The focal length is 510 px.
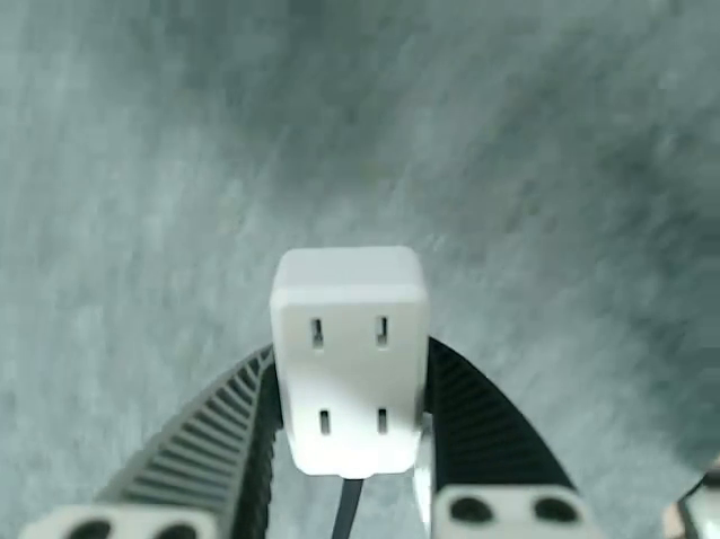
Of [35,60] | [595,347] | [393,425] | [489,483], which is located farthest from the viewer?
[595,347]

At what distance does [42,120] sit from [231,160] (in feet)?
0.233

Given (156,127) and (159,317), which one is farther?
(159,317)

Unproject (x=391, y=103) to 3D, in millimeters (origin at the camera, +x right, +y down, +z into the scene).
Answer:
(11, -59, 180)

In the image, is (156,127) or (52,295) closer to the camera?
(156,127)

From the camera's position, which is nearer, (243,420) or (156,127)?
(243,420)

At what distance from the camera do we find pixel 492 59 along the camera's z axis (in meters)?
0.174

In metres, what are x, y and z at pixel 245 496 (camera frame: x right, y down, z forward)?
(-0.018, 0.036, 0.081)

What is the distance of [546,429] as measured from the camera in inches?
8.82

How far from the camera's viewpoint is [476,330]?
20.9 cm

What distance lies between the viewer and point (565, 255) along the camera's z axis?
0.197 m

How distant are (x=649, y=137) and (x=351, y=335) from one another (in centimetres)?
14.5

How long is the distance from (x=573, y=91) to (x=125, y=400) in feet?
0.727

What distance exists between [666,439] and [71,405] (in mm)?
265

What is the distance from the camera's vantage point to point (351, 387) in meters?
0.106

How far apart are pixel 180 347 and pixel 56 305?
5.3cm

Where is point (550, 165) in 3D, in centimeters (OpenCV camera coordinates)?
(6.9, -3.8, 18.5)

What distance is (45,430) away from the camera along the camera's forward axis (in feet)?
0.775

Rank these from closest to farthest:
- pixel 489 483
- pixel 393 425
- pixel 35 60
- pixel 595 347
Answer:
pixel 489 483 → pixel 393 425 → pixel 35 60 → pixel 595 347

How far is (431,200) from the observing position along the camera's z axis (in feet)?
0.629

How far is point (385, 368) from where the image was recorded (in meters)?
0.104

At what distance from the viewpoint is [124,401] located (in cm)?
22.9

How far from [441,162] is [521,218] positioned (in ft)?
0.122
